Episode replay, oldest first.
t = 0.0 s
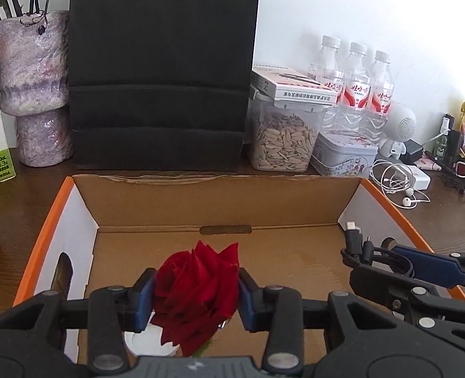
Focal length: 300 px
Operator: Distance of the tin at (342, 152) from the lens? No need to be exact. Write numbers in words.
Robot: Forty-five centimetres.
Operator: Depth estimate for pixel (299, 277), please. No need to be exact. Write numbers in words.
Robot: Twenty-eight centimetres.
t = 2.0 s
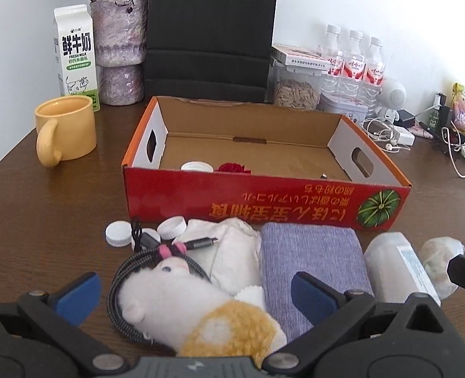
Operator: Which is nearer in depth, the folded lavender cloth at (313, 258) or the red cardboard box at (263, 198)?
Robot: The folded lavender cloth.
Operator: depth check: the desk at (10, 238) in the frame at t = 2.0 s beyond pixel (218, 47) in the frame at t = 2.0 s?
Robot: No.
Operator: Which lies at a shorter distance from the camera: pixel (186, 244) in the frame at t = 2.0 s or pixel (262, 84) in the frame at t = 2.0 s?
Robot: Pixel (186, 244) in the frame at t = 2.0 s.
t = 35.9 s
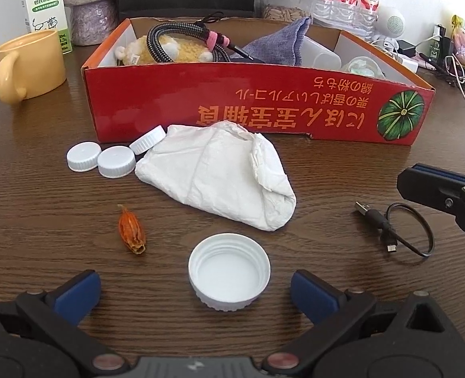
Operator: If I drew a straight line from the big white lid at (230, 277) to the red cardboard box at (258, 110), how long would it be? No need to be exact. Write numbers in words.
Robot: Fourteen centimetres.
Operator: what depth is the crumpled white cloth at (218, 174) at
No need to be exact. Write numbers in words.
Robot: Twenty centimetres.
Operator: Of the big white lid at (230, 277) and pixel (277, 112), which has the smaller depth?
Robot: The big white lid at (230, 277).
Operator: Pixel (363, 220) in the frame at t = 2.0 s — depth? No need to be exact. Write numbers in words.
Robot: Thirty-three centimetres.
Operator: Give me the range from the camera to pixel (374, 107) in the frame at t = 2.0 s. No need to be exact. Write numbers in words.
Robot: Seventy-one centimetres.
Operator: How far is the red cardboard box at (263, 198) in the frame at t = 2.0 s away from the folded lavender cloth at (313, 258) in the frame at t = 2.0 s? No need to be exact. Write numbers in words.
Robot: Eight centimetres.
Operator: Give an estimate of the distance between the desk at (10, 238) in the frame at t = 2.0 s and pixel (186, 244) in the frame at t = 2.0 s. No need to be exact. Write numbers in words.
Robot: Twenty centimetres.
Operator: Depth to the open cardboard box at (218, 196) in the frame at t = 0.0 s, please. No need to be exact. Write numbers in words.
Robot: Thirty centimetres.
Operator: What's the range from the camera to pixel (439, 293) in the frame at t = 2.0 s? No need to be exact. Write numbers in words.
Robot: Twenty-four centimetres.
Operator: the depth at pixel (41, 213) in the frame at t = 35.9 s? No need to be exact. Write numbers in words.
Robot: Eighteen centimetres.
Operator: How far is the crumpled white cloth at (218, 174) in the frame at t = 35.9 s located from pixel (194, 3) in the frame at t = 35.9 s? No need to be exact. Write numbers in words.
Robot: Forty-four centimetres.
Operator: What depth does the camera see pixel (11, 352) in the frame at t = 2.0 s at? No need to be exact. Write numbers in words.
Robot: Five centimetres.
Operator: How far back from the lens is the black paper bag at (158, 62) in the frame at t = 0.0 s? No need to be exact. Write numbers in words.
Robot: Thirty-six centimetres.
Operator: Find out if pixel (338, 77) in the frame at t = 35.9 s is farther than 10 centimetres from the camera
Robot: Yes.
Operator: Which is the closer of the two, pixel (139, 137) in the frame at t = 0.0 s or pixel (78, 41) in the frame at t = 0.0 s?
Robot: Pixel (78, 41) in the frame at t = 0.0 s.
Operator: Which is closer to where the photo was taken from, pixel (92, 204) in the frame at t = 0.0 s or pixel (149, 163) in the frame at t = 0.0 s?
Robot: Pixel (92, 204) in the frame at t = 0.0 s.
